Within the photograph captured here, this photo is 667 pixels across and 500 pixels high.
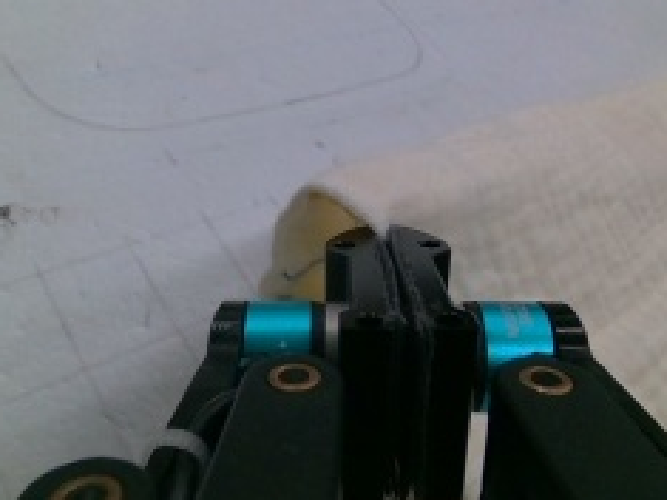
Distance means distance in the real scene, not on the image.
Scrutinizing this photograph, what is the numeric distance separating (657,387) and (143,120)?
152 mm

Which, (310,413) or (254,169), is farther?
(254,169)

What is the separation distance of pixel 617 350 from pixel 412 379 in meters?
0.108

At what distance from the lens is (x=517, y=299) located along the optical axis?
6.54 inches

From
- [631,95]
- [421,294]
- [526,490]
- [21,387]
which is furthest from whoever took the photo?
[631,95]

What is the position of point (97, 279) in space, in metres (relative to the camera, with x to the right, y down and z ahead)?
(-0.050, 0.006, 0.130)

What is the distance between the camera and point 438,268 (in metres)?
0.098

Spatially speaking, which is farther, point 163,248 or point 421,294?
point 163,248

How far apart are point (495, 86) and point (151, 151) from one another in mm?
139

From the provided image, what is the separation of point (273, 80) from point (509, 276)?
0.307ft

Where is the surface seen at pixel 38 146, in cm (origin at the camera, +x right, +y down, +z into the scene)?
(-7.2, -2.5, 14.8)

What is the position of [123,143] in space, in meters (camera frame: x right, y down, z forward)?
(-0.054, -0.027, 0.157)

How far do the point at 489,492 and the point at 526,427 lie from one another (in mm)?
14

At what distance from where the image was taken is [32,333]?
0.118 metres

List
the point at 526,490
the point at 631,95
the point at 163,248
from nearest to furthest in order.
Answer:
1. the point at 526,490
2. the point at 163,248
3. the point at 631,95

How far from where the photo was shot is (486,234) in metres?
0.174

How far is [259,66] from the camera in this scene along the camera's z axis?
19.6 cm

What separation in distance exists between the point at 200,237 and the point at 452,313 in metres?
0.084

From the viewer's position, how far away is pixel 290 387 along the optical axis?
6.9 centimetres

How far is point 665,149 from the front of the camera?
0.753 feet

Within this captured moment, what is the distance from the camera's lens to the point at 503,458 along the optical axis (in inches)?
2.75

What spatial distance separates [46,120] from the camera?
0.154 metres

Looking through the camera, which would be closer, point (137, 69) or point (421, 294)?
point (421, 294)
